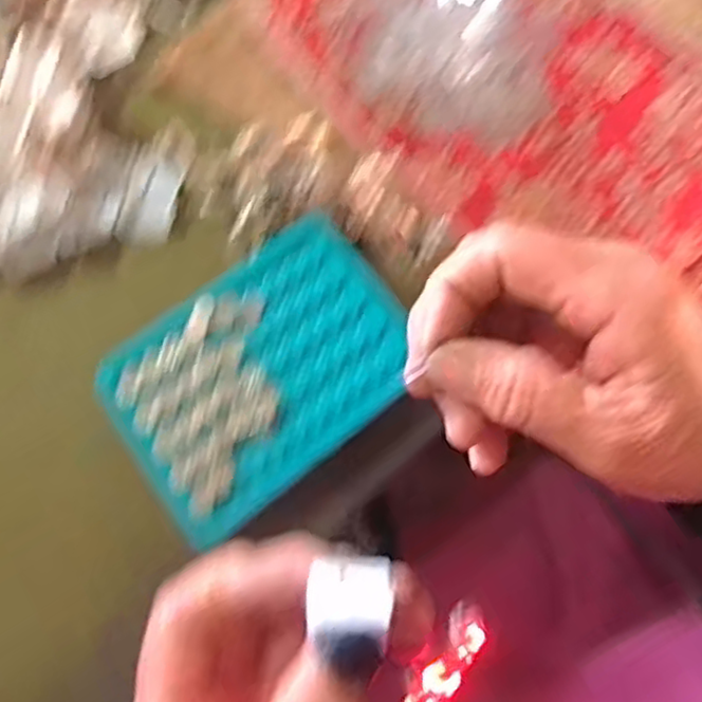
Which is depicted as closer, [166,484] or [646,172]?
[166,484]

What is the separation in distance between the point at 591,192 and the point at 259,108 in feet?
0.611

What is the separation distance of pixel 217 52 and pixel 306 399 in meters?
0.208

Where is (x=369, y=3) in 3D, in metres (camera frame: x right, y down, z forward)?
(0.011, -0.208, 0.401)

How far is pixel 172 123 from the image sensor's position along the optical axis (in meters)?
0.384

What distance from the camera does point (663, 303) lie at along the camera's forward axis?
0.209m

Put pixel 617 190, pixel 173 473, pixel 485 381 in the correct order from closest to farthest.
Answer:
pixel 485 381 < pixel 173 473 < pixel 617 190

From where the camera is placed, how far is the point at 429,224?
1.174 ft

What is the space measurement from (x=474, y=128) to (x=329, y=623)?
25.8 cm

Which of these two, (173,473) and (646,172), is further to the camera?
(646,172)

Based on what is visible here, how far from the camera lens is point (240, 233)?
0.367 meters

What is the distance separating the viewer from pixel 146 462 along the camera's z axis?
0.335 metres

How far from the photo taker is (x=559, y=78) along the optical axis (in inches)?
15.14

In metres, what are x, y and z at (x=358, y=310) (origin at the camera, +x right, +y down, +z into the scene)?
(0.004, -0.021, 0.350)

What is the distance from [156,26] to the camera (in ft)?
1.303

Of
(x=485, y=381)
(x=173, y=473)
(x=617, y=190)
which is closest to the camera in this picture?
(x=485, y=381)

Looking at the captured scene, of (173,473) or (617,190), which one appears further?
(617,190)

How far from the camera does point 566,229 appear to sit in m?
0.365

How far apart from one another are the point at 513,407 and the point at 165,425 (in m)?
0.173

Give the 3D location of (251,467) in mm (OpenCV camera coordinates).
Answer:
(-44, 50, 334)

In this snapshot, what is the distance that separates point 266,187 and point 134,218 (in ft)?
0.246

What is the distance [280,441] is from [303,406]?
0.019 metres

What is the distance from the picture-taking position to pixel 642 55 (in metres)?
0.381
